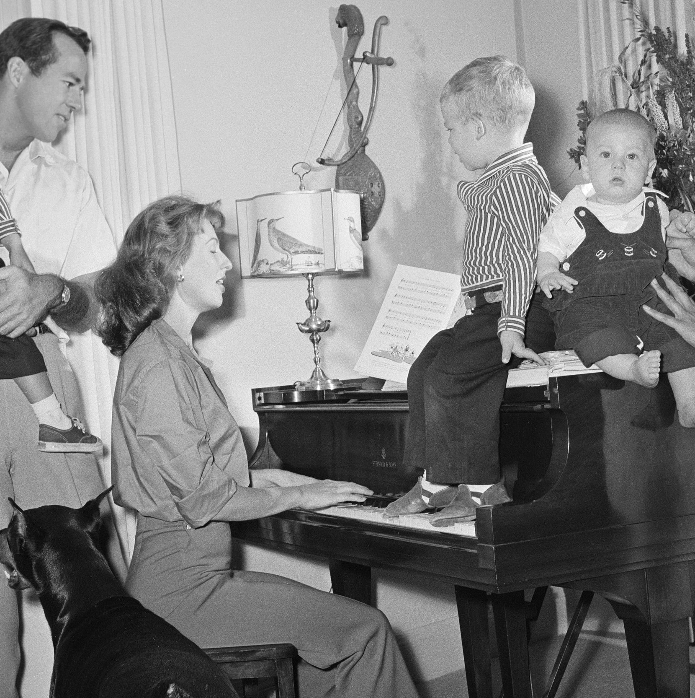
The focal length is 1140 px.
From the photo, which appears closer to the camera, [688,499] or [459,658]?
[688,499]

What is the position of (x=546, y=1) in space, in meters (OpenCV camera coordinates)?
(0.52, -0.91, 2.96)

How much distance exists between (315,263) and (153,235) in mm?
444

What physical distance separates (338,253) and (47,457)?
90 centimetres

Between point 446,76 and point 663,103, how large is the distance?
0.56 meters

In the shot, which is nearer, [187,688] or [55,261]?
[187,688]

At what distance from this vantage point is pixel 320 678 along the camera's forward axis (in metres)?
2.71

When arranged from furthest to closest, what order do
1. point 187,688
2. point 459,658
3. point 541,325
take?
point 459,658 → point 541,325 → point 187,688

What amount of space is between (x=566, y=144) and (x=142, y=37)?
3.61 feet

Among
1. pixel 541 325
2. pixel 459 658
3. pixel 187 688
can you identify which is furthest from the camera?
pixel 459 658

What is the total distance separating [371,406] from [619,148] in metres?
0.91

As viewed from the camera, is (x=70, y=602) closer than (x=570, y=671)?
Yes

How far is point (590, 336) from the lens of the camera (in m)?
2.56

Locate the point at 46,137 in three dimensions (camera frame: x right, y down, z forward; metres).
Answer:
(-0.73, -0.52, 2.79)

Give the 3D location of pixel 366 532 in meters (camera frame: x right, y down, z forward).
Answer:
(0.05, 0.43, 2.70)

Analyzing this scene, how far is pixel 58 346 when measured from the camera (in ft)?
9.23

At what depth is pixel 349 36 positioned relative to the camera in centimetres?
304

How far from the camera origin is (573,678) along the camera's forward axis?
364 centimetres

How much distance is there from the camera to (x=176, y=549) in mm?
2662

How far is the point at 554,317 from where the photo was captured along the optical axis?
2.65 m

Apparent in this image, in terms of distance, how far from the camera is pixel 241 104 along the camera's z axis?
120 inches

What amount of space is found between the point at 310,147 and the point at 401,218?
0.32 meters

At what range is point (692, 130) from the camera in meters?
2.79
